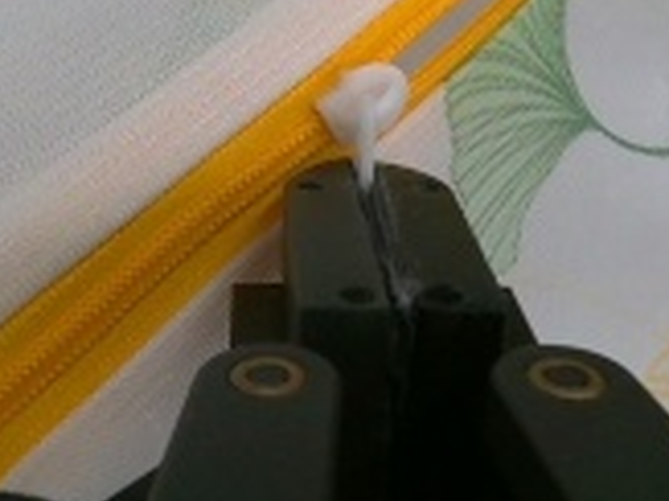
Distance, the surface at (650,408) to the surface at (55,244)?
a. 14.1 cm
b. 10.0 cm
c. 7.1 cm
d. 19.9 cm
c
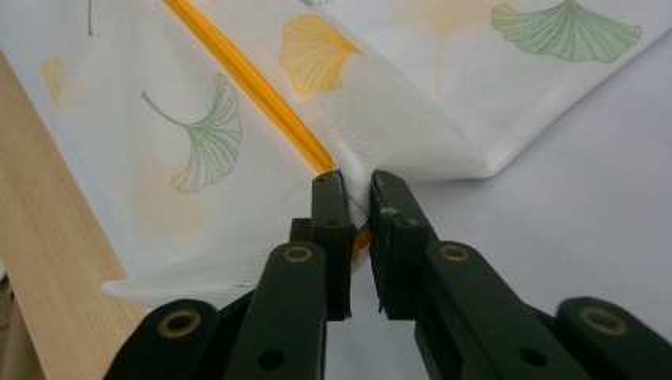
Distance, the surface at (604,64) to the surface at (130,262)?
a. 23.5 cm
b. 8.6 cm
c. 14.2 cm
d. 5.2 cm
a
